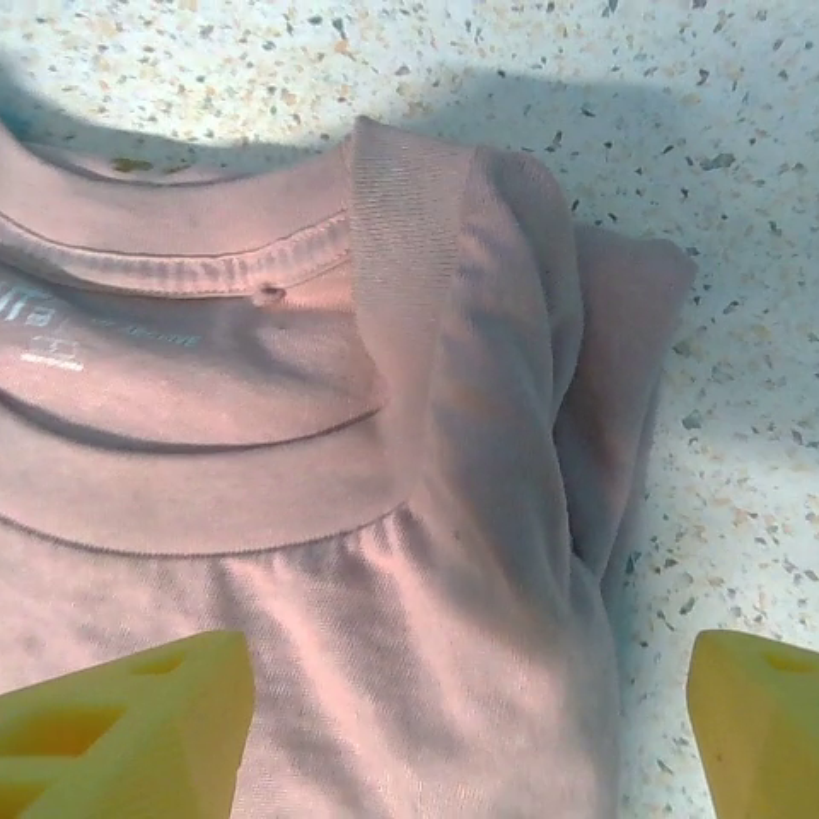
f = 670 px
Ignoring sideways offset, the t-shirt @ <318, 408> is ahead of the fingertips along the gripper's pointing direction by 0.06 meters.
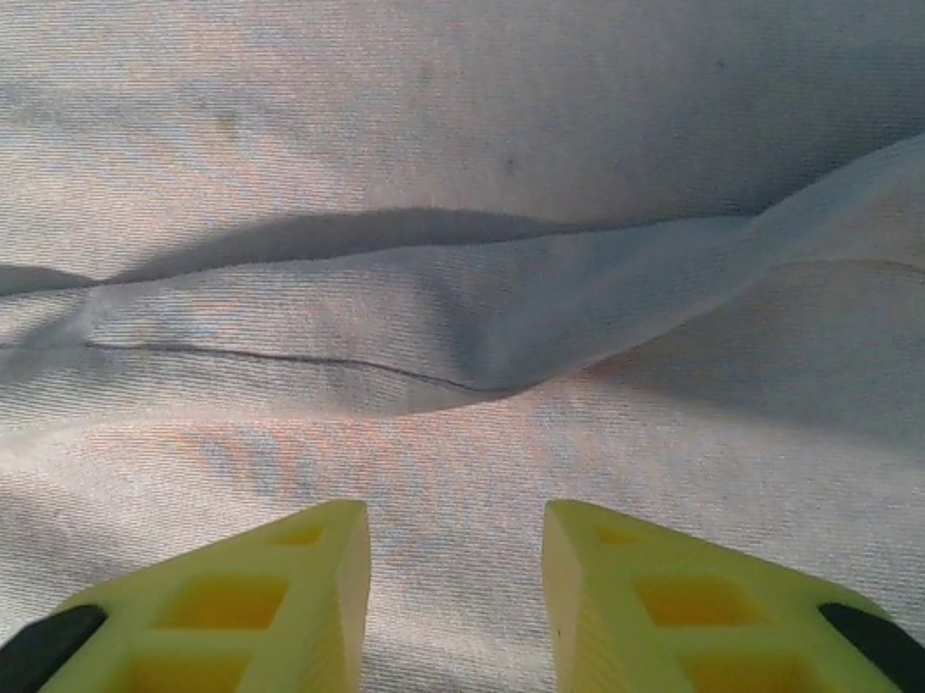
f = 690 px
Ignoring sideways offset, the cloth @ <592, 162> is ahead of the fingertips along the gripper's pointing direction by 0.05 meters.
